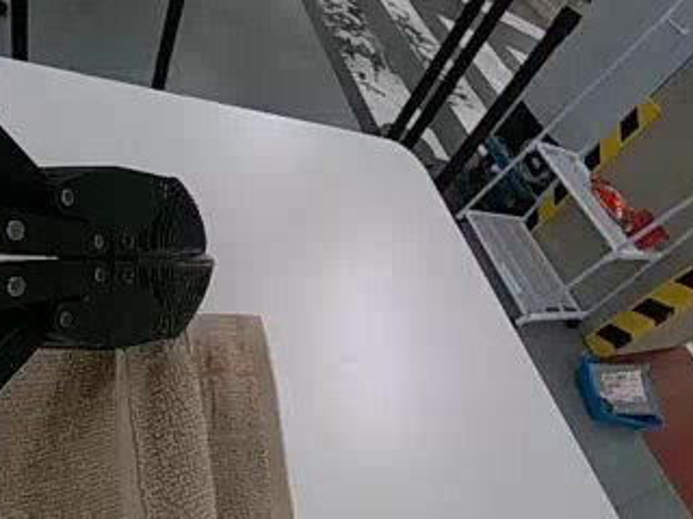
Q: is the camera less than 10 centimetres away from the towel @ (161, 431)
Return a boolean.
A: false
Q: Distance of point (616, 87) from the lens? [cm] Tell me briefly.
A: Point (616, 87) appears at a camera distance of 183.1 centimetres.
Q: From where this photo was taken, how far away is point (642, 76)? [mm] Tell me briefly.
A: From the viewpoint of this photo, point (642, 76) is 1750 millimetres away.
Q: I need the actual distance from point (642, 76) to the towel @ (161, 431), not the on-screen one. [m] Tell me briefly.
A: Point (642, 76) and the towel @ (161, 431) are 2.117 metres apart.
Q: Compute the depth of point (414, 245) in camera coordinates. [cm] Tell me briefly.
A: Point (414, 245) lies at roughly 41.4 centimetres from the camera.
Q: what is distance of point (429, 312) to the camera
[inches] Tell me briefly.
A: The camera sees point (429, 312) at a depth of 14.5 inches.
